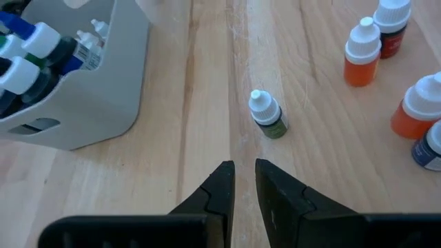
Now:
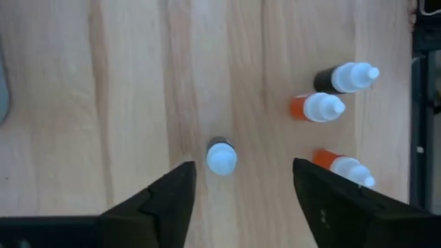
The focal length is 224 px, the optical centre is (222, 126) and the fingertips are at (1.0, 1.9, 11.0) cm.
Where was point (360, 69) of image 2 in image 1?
out of view
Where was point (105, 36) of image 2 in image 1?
[194, 67]
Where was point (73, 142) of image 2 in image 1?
[162, 134]
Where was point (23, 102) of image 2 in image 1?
[143, 113]
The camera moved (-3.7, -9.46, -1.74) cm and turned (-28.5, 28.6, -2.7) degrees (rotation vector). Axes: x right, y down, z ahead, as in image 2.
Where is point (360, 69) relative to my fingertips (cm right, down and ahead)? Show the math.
Match in image 1: out of view, so can't triangulate
Depth ≈ 11.9 cm
Right of the camera = (x − centre x) × depth / focal length = (360 − 222) × 11.9 / 224 = 7.3 cm
Down from the camera = (y − centre y) × depth / focal length = (69 − 126) × 11.9 / 224 = -3.0 cm
Offset = (right, down, depth) − fingertips = (7.3, -3.0, 11.9) − (1.0, 1.9, 11.0) = (6.3, -4.9, 0.9) cm
Would the fingertips close on that exact spot? no
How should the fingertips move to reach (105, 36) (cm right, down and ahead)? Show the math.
Match in image 1: (194, 67)
Lens distortion: small
Without the rotation = (194, 67) rotated by (28.5, -28.6, 2.7) degrees = (25, -138)
Disparity in y = -138 − 36 = -174 px
Pixels from centre = -138 − 126 = -264 px
Depth = (focal length × move down − pixels from centre × move ahead) / disparity = (224 × (-9.46) − (-264) × (-1.74)) / (-174) = (-2119.04 − 459.36) / (-174) = -2578.4 / (-174) = 14.8 cm
Right of the camera = (x − centre x) × depth / focal length = (105 − 222) × 14.8 / 224 = -7.7 cm
Down from the camera = (y − centre y) × depth / focal length = (36 − 126) × 14.8 / 224 = -5.9 cm
Offset = (right, down, depth) − fingertips = (-7.7, -5.9, 14.8) − (1.0, 1.9, 11.0) = (-8.7, -7.8, 3.8) cm
Would the fingertips close on that exact spot? no
